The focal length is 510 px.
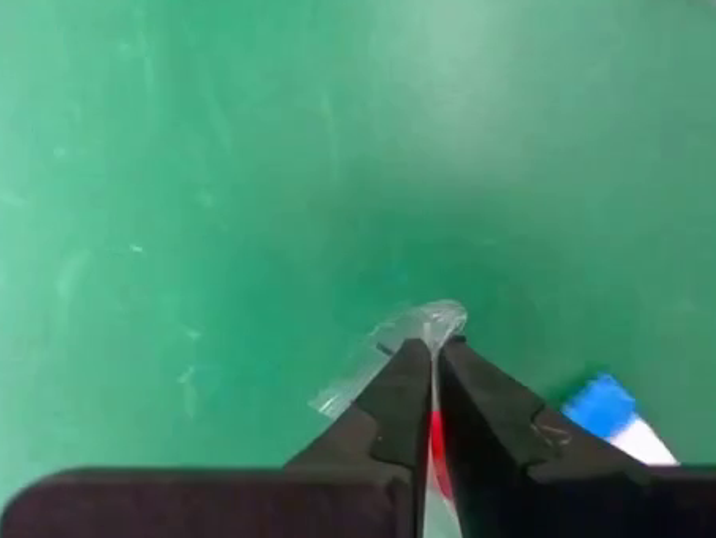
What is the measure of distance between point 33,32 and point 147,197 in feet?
0.153

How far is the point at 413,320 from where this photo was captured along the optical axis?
0.128m

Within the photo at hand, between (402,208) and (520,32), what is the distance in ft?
0.163

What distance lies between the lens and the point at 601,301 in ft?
0.406

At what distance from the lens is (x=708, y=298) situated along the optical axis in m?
0.122

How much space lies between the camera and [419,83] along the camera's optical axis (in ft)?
0.397

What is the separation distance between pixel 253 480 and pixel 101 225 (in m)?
0.113

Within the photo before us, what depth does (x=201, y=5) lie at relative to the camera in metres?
0.122

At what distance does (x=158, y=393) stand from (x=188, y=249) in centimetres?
3.8

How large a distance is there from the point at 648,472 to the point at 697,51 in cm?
12.0

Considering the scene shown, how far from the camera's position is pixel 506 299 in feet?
0.412

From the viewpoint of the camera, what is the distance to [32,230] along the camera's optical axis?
0.432 ft

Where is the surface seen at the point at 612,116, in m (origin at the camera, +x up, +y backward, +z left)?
(0.036, -0.119, -0.061)

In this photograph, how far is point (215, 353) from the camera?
0.434ft

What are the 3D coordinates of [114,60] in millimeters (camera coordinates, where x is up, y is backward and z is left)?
(50, -125, 58)

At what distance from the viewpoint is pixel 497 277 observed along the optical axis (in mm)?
125

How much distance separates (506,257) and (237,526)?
0.101m

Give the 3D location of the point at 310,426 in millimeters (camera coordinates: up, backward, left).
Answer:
(-41, -133, 12)
